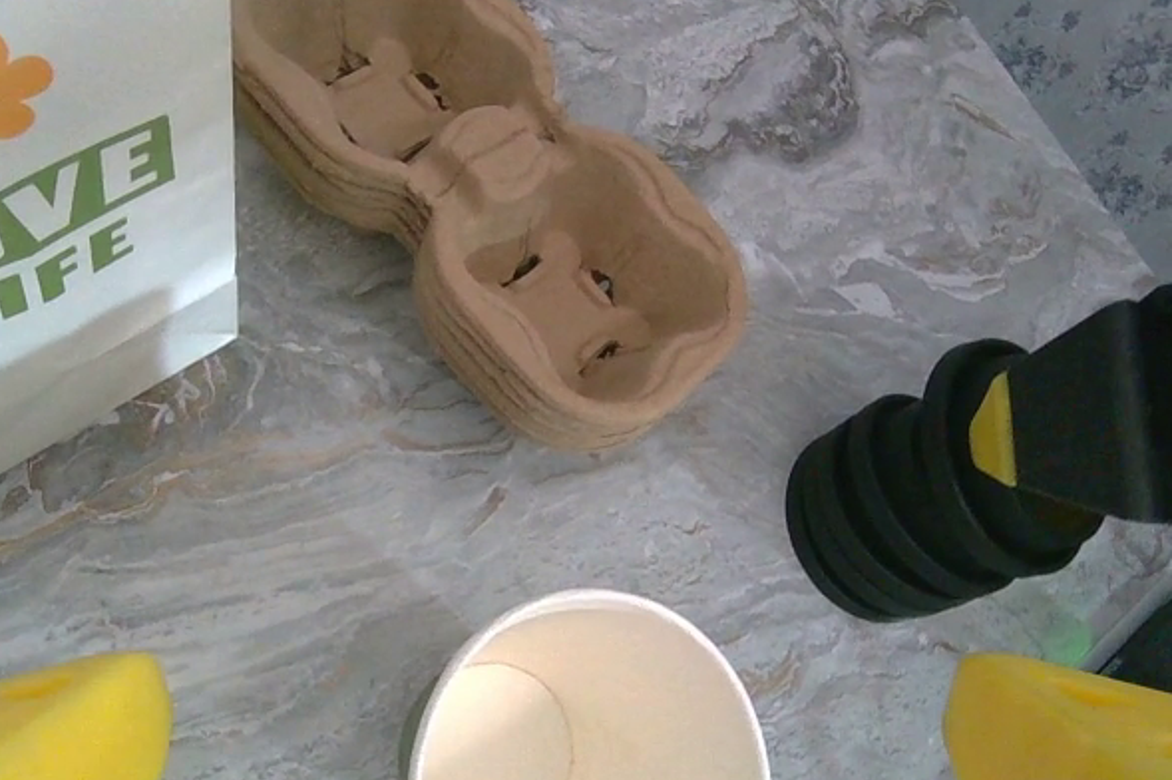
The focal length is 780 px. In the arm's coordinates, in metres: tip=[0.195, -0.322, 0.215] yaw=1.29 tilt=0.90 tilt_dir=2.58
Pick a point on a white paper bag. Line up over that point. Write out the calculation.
White paper bag: pixel (38, 186)
Where the gripper would land: (417, 716)
Offset right in the image ≈ -0.091 m
Offset up in the image ≈ 0.100 m
Image right, in the arm's axes = (cos(yaw), sin(yaw)) = (cos(1.29), sin(1.29)) = (0.277, 0.961)
Image up, in the arm's axes = (-sin(yaw), cos(yaw)) = (-0.961, 0.277)
Move = offset right · image right + offset up · image up = -0.091 · (0.277, 0.961) + 0.100 · (-0.961, 0.277) = (-0.121, -0.060) m
Goal = tip + move = (0.195, -0.322) + (-0.121, -0.060) = (0.074, -0.382) m
Length of the move = √((-0.121)² + (-0.060)²) = 0.135 m
Lined up before the move (within 0.02 m)? 0.135 ≥ 0.02, so no
